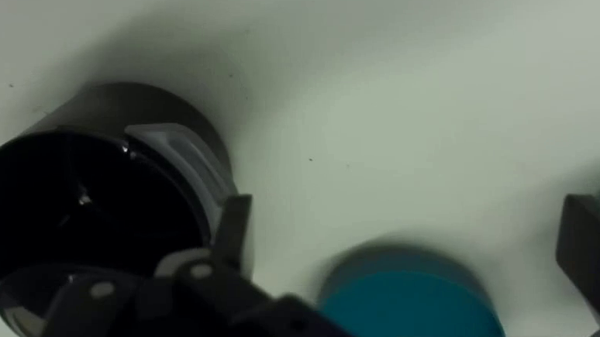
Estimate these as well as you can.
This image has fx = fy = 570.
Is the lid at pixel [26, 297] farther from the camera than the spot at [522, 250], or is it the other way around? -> spot at [522, 250]
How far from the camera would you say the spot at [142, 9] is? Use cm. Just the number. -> 29.5
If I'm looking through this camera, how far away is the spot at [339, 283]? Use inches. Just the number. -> 13.3
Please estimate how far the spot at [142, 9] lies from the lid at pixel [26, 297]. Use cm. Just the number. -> 15.8
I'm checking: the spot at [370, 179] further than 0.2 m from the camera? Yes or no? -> yes
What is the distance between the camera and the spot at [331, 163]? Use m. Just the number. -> 0.324
